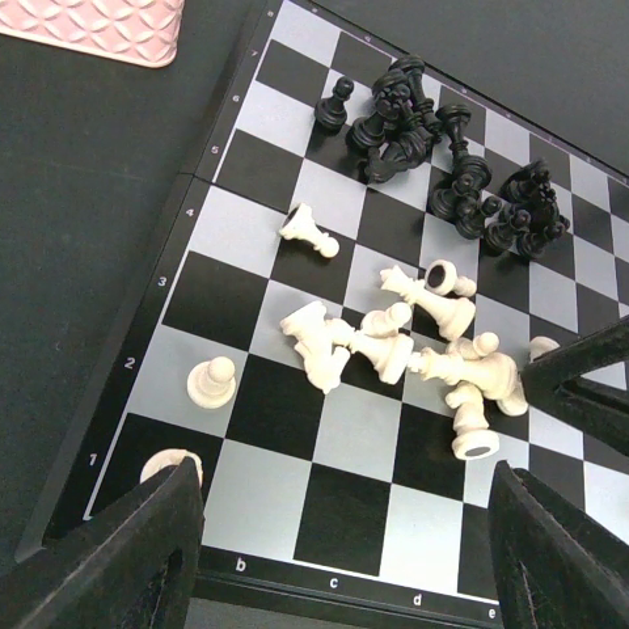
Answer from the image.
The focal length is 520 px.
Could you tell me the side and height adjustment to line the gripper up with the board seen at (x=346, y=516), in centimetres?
0.1 cm left, 6.6 cm down
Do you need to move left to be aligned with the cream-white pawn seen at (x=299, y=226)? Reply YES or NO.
YES
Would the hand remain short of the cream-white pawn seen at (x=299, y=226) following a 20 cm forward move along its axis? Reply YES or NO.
NO
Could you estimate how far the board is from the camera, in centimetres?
17.6 cm
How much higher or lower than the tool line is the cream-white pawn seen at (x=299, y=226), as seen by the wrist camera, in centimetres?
1.6 cm up
